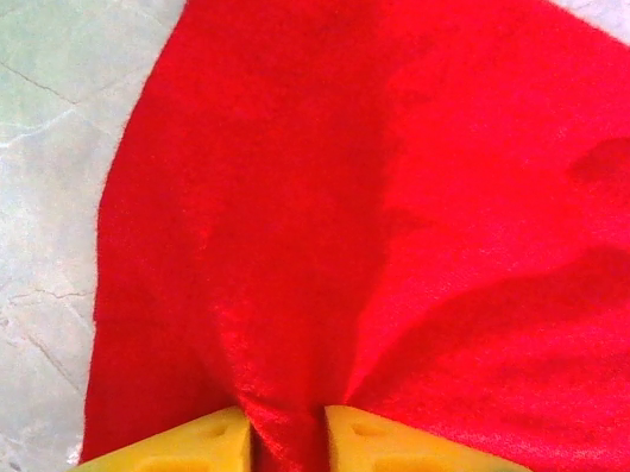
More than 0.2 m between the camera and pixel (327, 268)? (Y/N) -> N
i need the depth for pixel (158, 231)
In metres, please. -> approximately 0.09 m
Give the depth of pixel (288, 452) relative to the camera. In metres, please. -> approximately 0.08 m
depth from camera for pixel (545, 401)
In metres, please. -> approximately 0.10 m
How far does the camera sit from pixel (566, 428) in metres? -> approximately 0.10 m
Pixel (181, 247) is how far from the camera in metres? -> approximately 0.09 m
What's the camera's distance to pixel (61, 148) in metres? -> approximately 0.09 m
